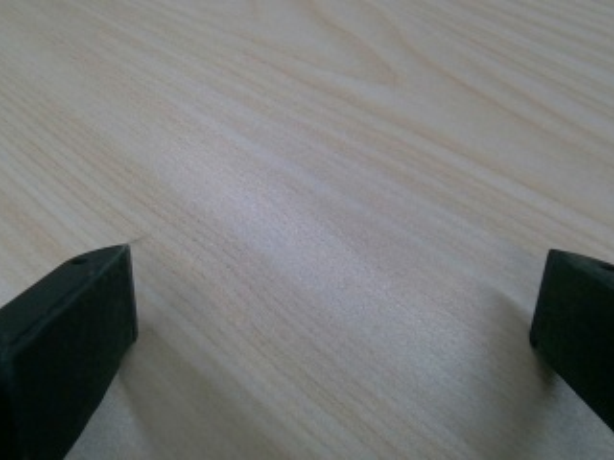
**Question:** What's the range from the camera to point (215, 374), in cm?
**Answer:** 9.3 centimetres, roughly.

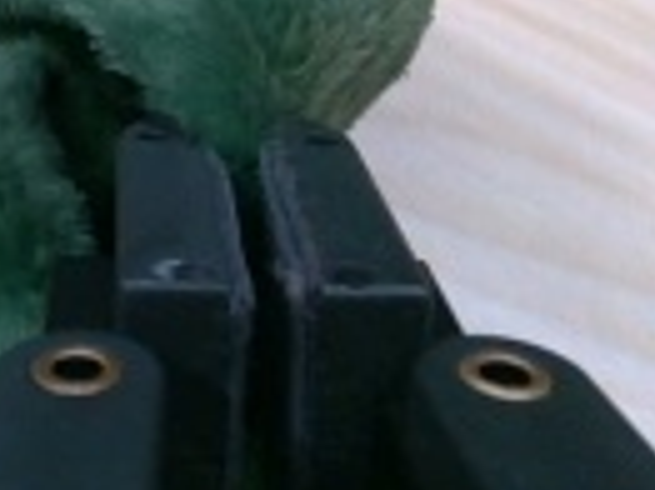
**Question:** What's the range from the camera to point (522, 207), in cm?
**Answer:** 22.2 centimetres, roughly.

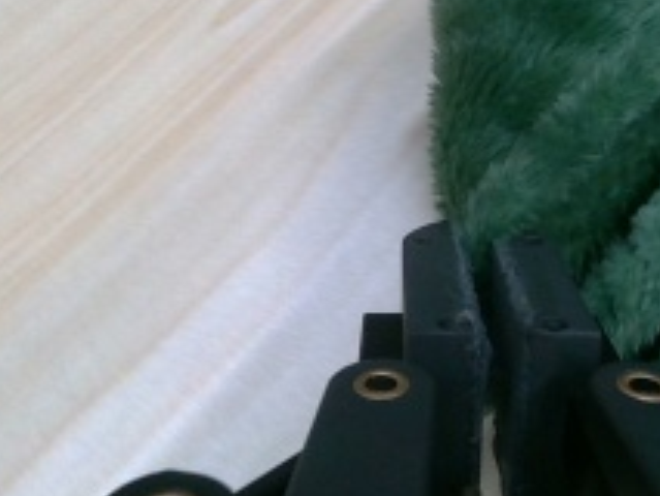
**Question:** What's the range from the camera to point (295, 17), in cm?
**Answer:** 19.5 centimetres, roughly.

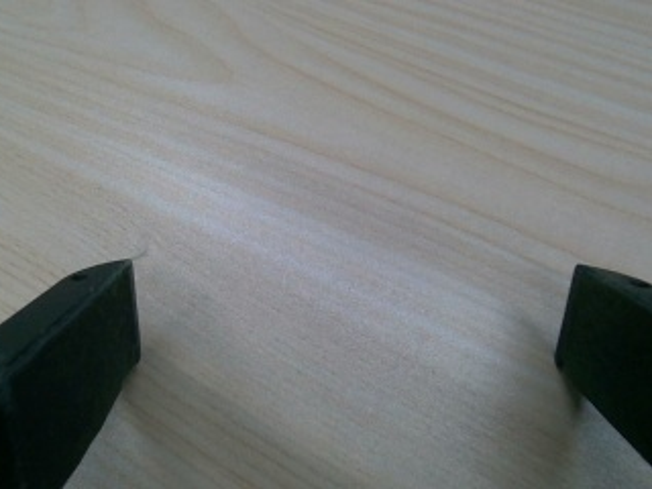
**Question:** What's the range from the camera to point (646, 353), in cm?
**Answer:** 6.8 centimetres, roughly.

